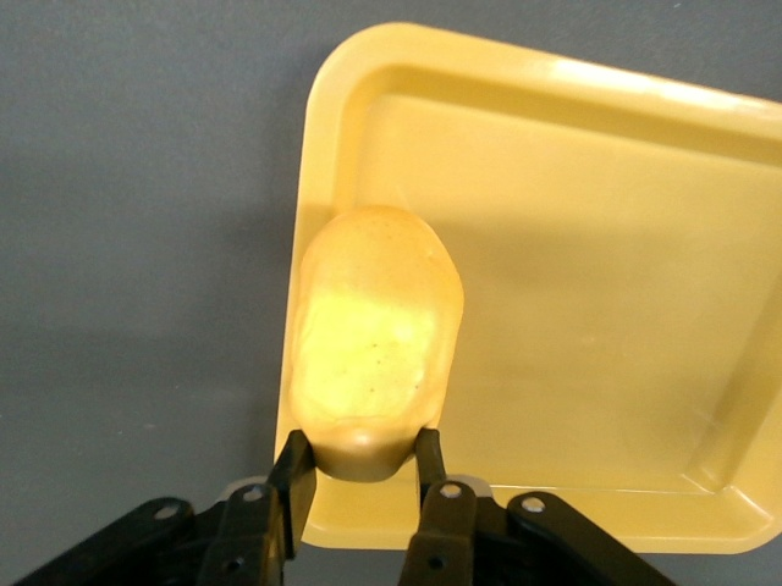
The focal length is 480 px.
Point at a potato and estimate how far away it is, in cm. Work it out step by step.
Location: (381, 296)
Opposite edges: (359, 480), (390, 208)
Apparent size = sqrt((390 - 359)^2 + (480 - 208)^2) = 274 px
Real size ≈ 8.8 cm
Depth = focal length * real size / apparent size = 480 * 8.8 / 274 = 15.4 cm
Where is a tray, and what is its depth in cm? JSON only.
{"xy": [601, 202], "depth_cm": 24.1}
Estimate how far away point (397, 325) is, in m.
0.143
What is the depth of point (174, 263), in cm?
22.8
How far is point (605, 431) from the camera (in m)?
0.297
